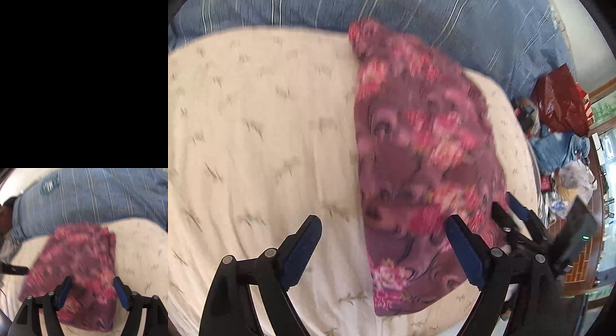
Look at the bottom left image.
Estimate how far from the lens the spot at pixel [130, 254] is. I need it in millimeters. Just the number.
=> 176
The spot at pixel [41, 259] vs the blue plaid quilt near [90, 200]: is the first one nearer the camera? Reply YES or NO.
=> YES
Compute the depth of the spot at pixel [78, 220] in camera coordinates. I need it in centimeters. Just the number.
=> 37.7
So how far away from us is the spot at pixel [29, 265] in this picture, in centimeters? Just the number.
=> 28.7
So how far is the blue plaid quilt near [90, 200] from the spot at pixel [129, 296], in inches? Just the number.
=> 14.9
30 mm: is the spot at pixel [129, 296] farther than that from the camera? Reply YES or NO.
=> YES
